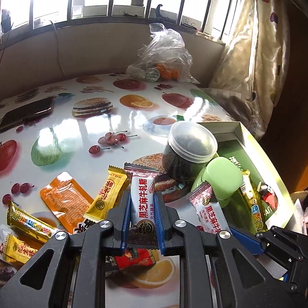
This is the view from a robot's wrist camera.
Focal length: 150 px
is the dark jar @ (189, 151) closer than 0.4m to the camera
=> yes
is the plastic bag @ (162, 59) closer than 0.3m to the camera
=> no
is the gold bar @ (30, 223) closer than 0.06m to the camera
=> no
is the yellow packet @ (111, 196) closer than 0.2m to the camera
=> yes
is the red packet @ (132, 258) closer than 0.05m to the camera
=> no
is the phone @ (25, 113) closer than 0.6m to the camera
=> yes
